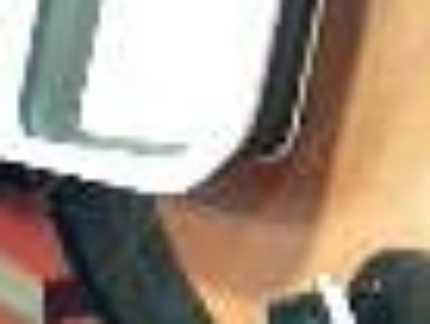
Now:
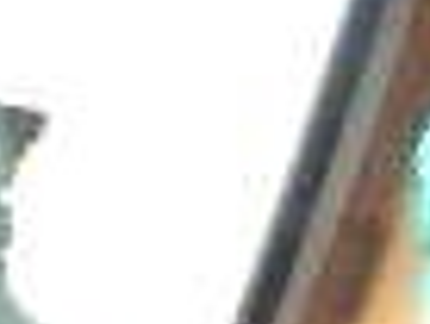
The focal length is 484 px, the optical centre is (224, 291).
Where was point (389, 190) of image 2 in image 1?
out of view
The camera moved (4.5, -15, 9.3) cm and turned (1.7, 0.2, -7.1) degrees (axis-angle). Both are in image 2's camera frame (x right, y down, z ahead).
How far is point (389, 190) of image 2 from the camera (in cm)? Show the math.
In image 1: out of view, so can't triangulate
Depth by eye ≈ 20.4 cm
